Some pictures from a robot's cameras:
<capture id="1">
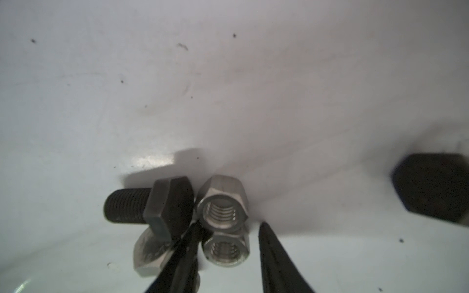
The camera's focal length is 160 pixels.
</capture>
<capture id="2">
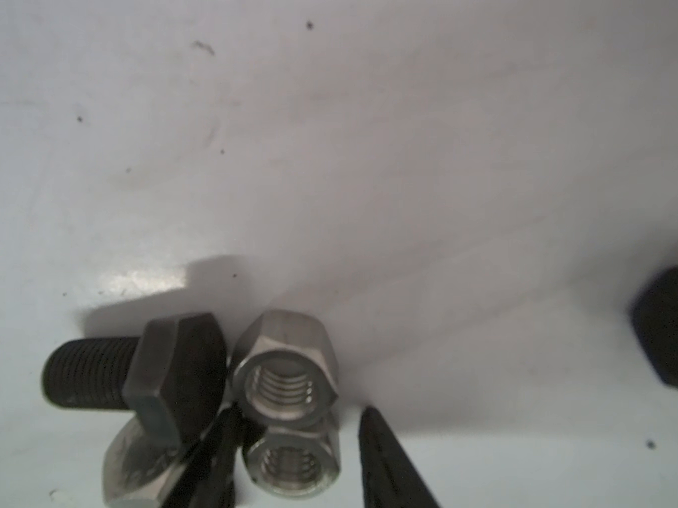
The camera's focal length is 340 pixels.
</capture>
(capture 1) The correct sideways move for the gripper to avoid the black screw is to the right.
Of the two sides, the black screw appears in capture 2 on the left.
